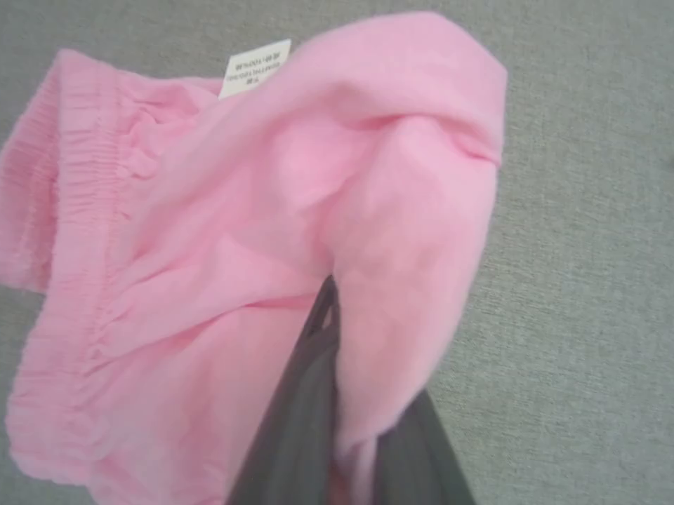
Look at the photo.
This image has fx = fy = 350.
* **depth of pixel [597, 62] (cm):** 17
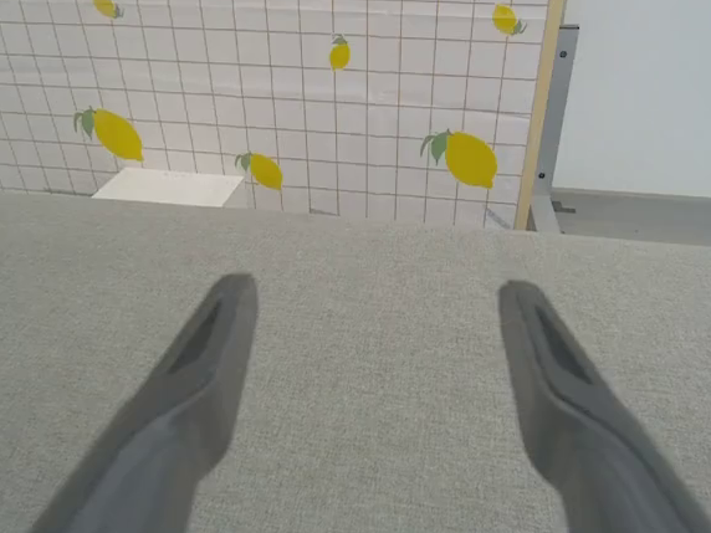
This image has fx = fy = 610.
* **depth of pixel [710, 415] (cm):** 29
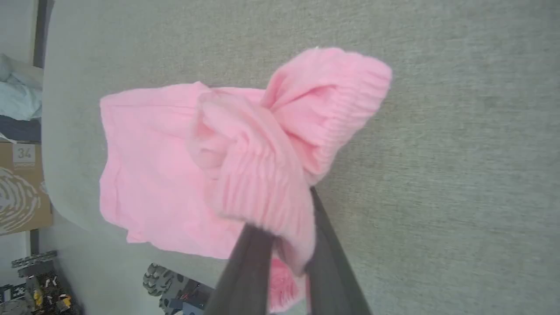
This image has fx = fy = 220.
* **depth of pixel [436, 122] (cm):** 12
